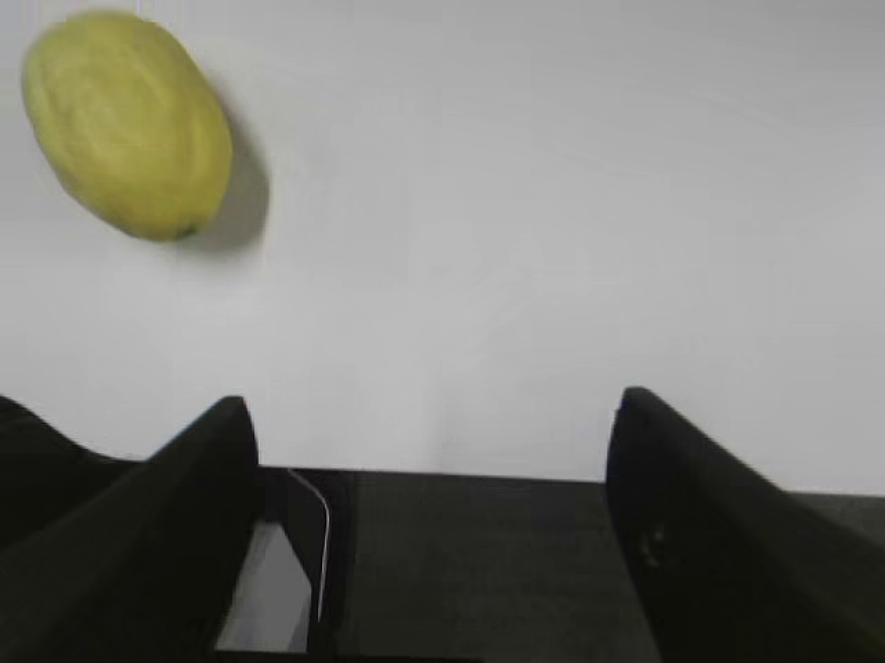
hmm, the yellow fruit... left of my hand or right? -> Left, that's it.
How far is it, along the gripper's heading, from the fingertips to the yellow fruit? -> 139 mm in the pointing direction.
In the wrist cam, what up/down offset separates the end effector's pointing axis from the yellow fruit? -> Go 38 mm up.
